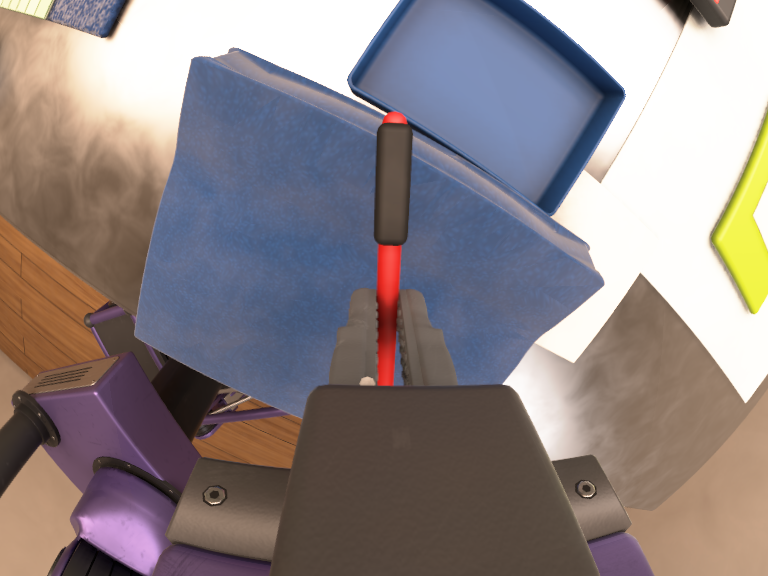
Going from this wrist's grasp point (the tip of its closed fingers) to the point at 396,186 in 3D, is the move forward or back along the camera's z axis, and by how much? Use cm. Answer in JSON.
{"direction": "back", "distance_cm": 3.5}

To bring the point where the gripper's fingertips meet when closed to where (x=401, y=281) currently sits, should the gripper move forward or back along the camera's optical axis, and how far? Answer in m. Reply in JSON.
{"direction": "forward", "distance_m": 0.086}

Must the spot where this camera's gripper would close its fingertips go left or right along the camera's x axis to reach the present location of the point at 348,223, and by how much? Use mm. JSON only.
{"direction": "left", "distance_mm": 25}

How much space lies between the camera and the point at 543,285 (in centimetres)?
23.5

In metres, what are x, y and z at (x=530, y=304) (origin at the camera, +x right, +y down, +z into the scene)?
(0.108, 0.012, 0.249)

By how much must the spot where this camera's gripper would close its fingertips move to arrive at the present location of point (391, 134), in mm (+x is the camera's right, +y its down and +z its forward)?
(1, -66, -43)

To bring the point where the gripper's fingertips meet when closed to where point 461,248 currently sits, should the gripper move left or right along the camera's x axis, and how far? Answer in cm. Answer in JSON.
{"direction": "right", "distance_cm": 4.9}

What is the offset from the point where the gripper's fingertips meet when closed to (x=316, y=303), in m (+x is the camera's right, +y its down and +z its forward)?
(-0.051, 0.003, 0.091)

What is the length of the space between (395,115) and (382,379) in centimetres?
12.1

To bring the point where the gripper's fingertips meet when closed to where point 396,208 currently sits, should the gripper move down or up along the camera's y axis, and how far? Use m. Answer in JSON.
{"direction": "up", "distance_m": 0.039}

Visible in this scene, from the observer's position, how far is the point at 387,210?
0.14 metres

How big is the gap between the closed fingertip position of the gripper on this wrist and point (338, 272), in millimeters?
91

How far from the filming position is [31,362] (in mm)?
1321

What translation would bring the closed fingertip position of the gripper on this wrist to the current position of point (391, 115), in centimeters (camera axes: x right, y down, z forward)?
(0.2, -7.5, -4.1)

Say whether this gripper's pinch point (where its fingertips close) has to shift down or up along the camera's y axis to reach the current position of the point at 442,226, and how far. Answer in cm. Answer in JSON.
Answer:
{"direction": "up", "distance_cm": 4.6}

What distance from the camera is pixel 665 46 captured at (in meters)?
0.21

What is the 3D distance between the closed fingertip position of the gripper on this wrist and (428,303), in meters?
0.10

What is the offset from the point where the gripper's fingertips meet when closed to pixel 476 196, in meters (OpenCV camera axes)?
(0.053, -0.062, 0.032)
